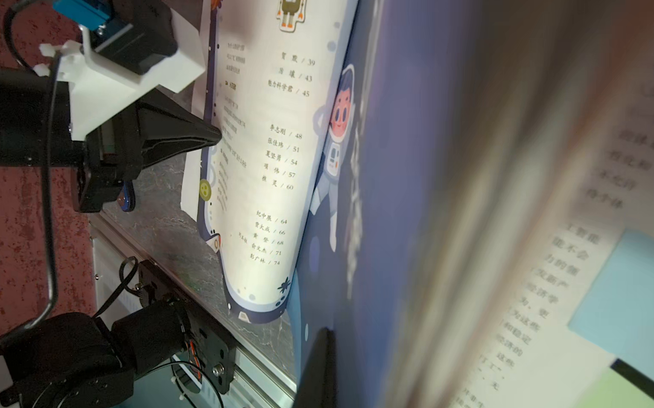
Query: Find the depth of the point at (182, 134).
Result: roughly 23.4 centimeters
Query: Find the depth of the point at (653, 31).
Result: roughly 10.2 centimeters
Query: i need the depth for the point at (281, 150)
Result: roughly 18.9 centimeters
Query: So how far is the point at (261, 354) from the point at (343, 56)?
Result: roughly 27.6 centimeters
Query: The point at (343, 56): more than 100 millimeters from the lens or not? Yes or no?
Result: yes
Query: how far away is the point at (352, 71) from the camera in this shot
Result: roughly 16.5 centimeters
